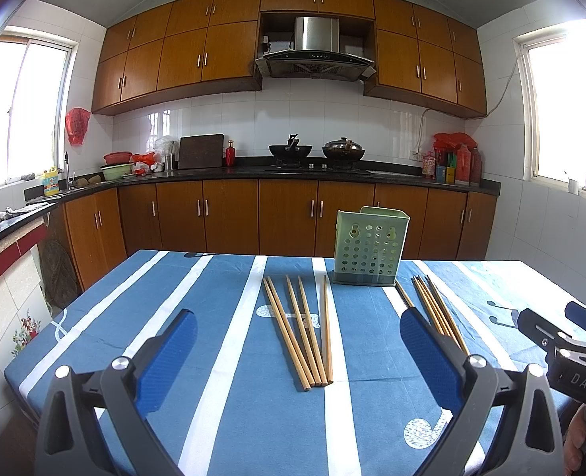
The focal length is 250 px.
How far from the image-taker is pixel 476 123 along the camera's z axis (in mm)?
1616

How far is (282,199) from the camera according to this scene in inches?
59.69

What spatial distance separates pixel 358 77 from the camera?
163.9cm

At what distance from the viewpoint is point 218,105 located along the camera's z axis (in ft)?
5.975

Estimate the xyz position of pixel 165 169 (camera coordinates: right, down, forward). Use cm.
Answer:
(-113.5, -61.3, 190.5)

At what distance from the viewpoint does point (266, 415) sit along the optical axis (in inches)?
7.54

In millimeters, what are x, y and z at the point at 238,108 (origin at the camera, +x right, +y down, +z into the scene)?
(-465, -1101, 1830)

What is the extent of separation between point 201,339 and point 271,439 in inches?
6.62

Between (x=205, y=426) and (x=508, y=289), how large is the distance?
2.124ft

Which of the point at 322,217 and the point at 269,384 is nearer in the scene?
the point at 269,384

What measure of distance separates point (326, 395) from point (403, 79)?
196.9cm

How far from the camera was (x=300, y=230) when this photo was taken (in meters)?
1.578

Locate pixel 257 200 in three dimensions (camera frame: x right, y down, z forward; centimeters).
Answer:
(-22.2, -23.7, 151.7)

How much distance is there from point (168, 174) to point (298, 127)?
1.106m

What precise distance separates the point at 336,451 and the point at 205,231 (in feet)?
5.199

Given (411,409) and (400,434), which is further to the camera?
(411,409)

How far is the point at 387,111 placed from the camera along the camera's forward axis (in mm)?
1811

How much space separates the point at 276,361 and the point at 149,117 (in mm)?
2447

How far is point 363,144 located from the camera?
190.9 centimetres

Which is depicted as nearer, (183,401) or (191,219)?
(183,401)

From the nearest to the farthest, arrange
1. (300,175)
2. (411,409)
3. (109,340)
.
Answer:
(411,409), (109,340), (300,175)

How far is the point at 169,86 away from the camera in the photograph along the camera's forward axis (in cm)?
143.1

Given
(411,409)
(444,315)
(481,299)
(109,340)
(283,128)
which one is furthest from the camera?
(283,128)
